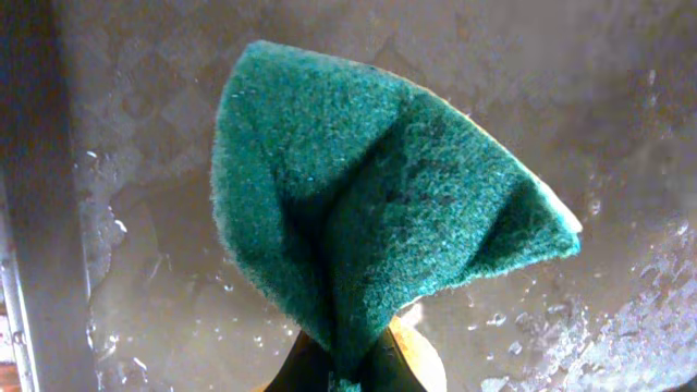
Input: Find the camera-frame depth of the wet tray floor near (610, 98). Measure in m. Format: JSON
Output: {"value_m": 0.159}
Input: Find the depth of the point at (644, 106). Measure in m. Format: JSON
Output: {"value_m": 0.168}
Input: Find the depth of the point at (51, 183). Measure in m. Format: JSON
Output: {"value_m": 0.101}
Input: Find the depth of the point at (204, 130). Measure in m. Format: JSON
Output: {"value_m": 0.110}
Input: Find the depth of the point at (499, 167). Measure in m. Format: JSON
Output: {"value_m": 0.069}
